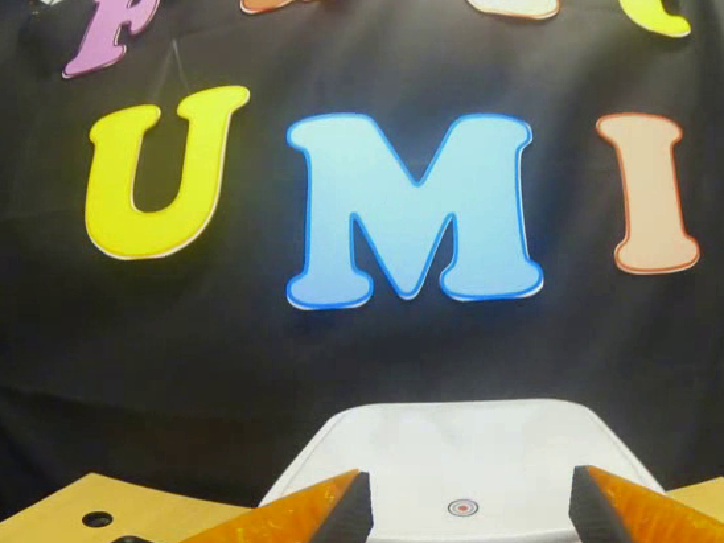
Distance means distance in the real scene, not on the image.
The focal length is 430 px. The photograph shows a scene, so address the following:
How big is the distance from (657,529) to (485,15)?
0.715 meters

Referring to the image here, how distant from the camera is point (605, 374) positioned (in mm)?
464

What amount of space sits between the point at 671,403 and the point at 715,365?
97mm

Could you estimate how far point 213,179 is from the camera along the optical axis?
555mm

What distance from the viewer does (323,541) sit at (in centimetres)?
9.7

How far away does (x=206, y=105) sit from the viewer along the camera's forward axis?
1.871 feet

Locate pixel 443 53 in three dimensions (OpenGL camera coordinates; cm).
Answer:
(9.5, 36.1, -53.3)

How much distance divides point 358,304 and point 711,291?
1.621 ft

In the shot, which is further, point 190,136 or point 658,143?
point 190,136

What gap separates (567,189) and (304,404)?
46.2 cm

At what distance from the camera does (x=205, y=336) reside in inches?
21.11

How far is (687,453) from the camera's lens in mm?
428

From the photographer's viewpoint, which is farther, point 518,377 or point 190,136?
point 190,136

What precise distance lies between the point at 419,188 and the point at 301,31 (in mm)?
371

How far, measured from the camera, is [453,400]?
491 mm

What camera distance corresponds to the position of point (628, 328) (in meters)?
0.464

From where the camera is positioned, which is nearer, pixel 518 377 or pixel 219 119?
pixel 518 377

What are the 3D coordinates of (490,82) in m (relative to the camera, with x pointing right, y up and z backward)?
(0.162, 0.304, -0.518)

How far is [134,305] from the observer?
548 mm

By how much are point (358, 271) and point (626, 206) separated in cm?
36.6

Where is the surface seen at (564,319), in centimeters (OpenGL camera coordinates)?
(25.0, -6.7, -47.9)
